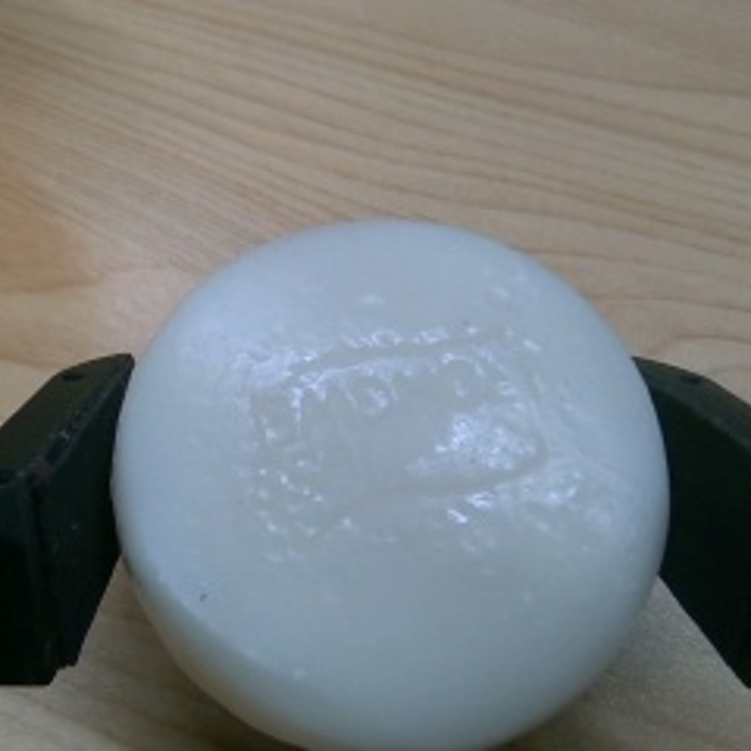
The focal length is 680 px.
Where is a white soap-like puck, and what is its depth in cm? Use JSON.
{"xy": [392, 461], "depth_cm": 7.2}
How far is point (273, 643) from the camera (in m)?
0.067
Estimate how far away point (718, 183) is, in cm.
13.8
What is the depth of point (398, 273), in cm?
8.0
